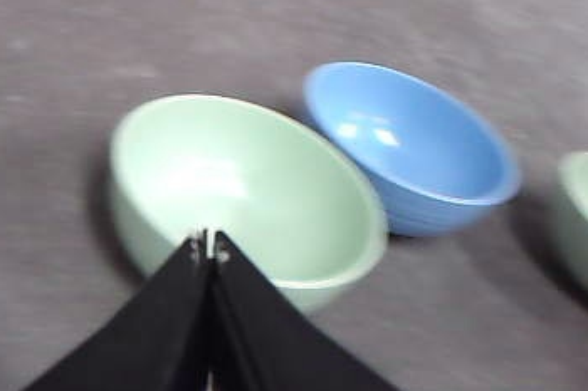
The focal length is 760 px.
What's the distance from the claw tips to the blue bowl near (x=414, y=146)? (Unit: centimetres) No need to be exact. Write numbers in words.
Forty-two centimetres.

